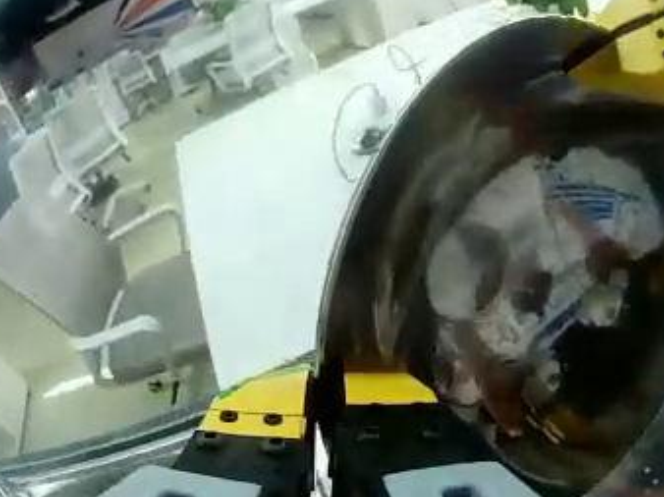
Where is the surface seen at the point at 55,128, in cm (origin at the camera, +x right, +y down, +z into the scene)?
(-185.5, -74.5, 226.1)

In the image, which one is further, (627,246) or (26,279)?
(26,279)

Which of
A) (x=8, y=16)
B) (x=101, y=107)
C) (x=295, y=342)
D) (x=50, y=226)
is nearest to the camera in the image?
(x=295, y=342)

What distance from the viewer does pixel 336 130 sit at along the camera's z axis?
98.8cm

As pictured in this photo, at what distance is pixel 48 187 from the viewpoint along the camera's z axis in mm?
1912

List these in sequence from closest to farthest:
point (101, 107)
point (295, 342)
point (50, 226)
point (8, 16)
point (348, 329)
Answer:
point (348, 329)
point (295, 342)
point (50, 226)
point (101, 107)
point (8, 16)

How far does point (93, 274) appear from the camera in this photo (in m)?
1.146

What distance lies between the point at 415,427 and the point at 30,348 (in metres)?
2.570

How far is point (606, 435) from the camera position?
0.133 m

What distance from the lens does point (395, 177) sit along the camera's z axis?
110 mm

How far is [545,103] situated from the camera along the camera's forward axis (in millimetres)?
128

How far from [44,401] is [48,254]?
106.2 centimetres

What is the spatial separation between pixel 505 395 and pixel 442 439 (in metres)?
0.088

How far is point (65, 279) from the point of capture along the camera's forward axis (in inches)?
40.33

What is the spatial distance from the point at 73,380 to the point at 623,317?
208.2 cm

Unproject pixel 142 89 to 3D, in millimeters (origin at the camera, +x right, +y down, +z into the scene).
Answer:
(-2499, -2043, 4775)

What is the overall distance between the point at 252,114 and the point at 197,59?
2442 millimetres

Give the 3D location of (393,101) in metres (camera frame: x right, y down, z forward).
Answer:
(0.165, -0.376, 1.019)

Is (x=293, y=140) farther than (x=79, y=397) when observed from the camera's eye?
No

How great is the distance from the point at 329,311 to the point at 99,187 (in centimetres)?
365.0

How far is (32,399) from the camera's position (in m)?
1.575

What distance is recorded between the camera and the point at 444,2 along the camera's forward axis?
348.4 cm
